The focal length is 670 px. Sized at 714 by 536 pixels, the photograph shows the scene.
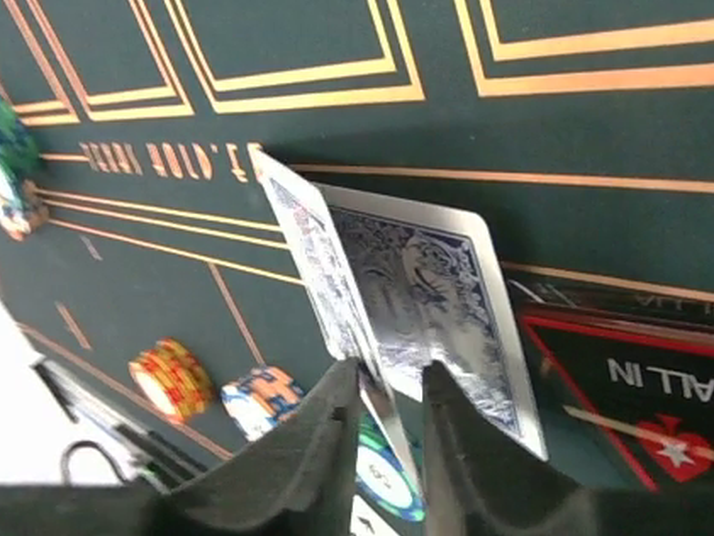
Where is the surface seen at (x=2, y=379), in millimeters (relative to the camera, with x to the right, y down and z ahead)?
(-404, 127, 775)

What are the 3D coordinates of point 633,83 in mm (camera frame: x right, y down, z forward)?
(41, -27, 96)

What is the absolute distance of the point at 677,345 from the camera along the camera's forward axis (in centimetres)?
10.6

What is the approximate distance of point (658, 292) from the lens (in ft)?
0.37

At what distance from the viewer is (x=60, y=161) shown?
31.1 cm

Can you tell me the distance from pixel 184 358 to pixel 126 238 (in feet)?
0.22

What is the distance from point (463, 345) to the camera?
149 millimetres

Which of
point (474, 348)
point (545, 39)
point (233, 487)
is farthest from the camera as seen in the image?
point (474, 348)

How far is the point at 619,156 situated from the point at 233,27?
98mm

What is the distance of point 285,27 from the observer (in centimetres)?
14.6

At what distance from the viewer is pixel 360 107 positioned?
14.3 centimetres

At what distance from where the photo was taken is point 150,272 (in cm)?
30.6

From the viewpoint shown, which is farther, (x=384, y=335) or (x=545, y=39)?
(x=384, y=335)

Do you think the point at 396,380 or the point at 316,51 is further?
the point at 396,380

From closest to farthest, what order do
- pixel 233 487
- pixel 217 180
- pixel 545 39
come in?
pixel 233 487 → pixel 545 39 → pixel 217 180

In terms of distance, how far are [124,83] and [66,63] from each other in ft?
0.13

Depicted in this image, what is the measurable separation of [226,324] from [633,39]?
0.21 m

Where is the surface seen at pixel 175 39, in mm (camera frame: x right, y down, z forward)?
(-48, -60, 180)

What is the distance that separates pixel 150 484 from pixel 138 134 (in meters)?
0.42

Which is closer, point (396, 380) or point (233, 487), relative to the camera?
point (233, 487)

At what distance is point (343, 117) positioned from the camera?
0.15 meters

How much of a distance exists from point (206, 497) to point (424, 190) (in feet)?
0.28

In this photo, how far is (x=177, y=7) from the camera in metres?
0.17
